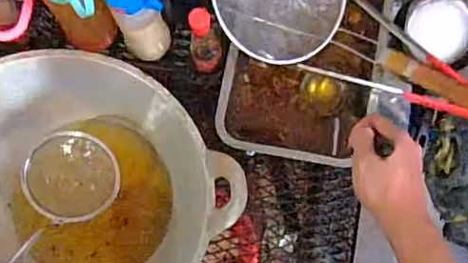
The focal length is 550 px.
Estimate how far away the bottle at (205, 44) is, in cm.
71.2
